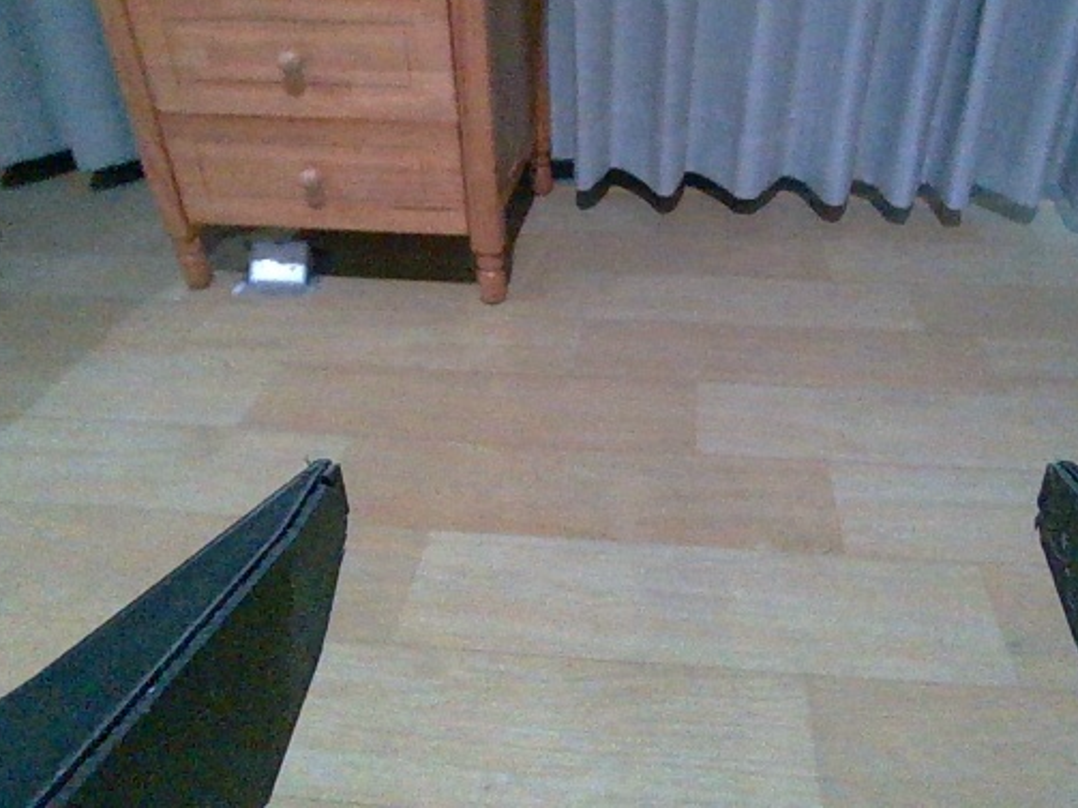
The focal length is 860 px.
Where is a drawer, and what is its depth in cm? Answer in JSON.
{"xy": [223, 52], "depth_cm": 94.2}
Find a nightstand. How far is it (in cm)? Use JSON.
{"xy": [328, 37], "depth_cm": 92.4}
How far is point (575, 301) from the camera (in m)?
1.164
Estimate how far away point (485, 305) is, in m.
1.149
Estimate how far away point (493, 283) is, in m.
1.099
